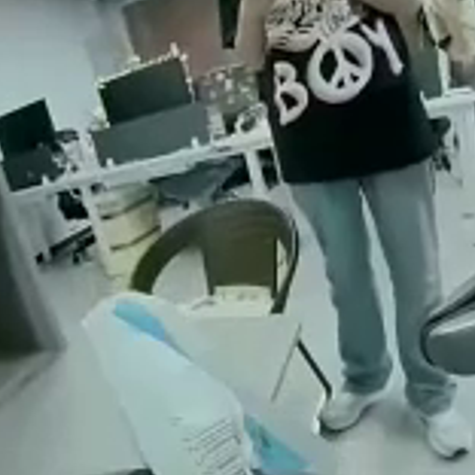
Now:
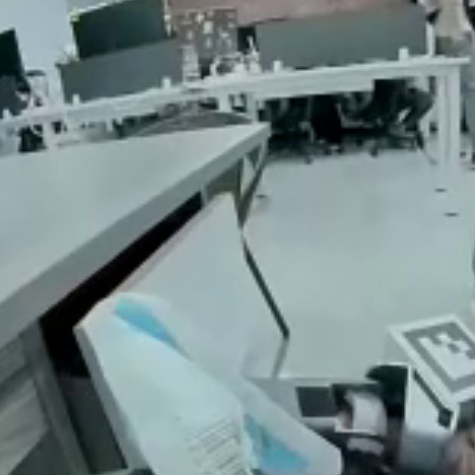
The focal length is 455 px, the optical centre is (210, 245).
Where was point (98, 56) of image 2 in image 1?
[127, 121]
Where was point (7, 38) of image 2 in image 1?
[39, 107]
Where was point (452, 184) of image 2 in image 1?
out of view
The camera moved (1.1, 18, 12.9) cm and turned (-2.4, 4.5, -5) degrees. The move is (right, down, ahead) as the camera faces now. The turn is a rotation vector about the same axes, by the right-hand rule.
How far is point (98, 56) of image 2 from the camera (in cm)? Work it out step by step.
Match in image 1: (127, 121)
Lens distortion: too large to triangulate
Estimated depth ≈ 248.9 cm
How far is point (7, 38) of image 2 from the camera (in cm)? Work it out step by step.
Match in image 1: (39, 107)
Lens distortion: too large to triangulate
Estimated depth ≈ 275.8 cm
